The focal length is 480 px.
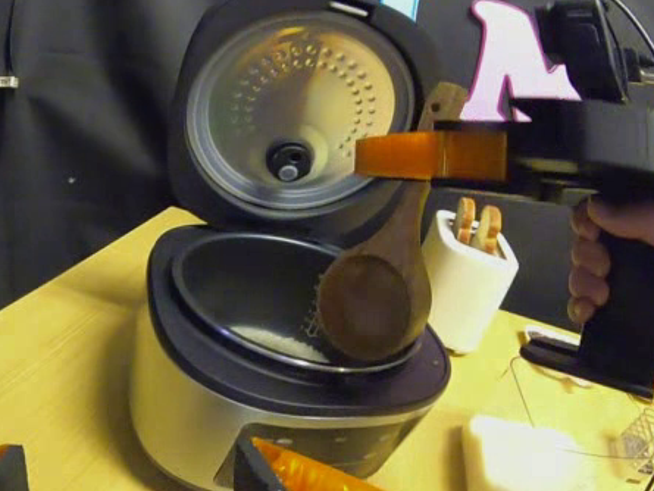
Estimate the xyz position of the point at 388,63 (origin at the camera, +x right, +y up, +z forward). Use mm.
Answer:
(64, 169, 375)

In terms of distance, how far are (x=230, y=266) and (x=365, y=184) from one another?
0.160 m

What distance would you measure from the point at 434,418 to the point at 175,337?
0.365 metres

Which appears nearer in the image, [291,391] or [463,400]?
[291,391]

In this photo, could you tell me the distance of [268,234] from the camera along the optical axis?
434 millimetres

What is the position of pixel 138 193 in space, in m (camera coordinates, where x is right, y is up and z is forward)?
(-0.370, 0.120, 0.873)

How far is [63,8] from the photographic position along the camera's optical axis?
73.9 cm

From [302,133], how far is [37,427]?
36.7 centimetres

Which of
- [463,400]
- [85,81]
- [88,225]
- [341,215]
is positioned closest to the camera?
[341,215]

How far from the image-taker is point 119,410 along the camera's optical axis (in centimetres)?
35.7

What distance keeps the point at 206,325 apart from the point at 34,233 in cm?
80.5

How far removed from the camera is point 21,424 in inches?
11.54

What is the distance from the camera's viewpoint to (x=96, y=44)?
78.3 centimetres

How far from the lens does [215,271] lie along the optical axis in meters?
0.409

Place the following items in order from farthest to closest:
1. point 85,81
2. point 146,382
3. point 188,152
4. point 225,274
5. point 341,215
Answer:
point 85,81 → point 341,215 → point 225,274 → point 188,152 → point 146,382

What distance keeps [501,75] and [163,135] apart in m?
0.684

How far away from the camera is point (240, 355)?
0.271m

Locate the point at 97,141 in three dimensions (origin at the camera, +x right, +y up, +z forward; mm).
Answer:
(-444, 240, 831)

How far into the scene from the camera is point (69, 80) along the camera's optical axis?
788 millimetres

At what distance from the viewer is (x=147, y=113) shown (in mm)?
832

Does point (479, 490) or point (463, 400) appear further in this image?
point (463, 400)

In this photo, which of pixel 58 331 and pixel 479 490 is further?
pixel 58 331

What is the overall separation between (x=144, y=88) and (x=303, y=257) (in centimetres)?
60.1
